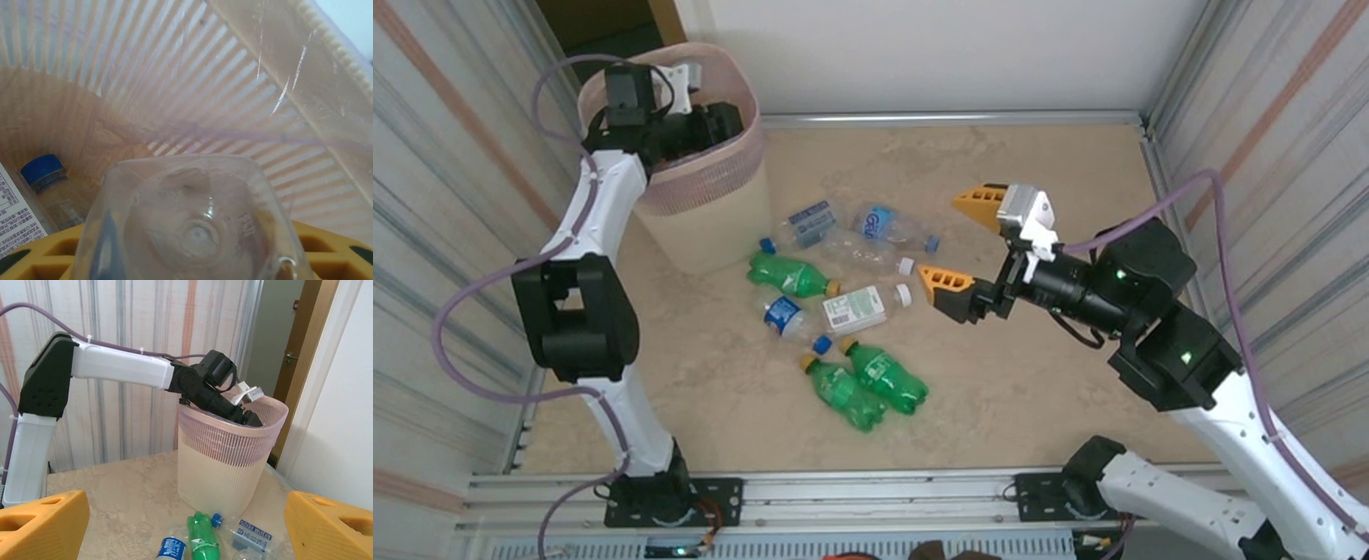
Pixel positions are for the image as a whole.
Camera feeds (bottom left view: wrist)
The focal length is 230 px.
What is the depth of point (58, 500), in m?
0.08
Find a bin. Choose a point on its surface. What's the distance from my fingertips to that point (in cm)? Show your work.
Where the fingertips would meet: pixel (186, 501), depth ≈ 9.4 cm
Bin: pixel (230, 455), depth ≈ 50.8 cm
Ahead = object depth - fingertip depth = 50.8 - 9.4 = 41.4 cm
Right of the fingertips ≈ 10.0 cm
Down from the fingertips ≈ 4.7 cm
Total distance = sqrt(ahead^2 + right^2 + down^2) = sqrt(41.4^2 + 10.0^2 + 4.7^2) = 42.8 cm
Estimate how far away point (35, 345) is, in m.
0.62
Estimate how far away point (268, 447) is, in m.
0.53
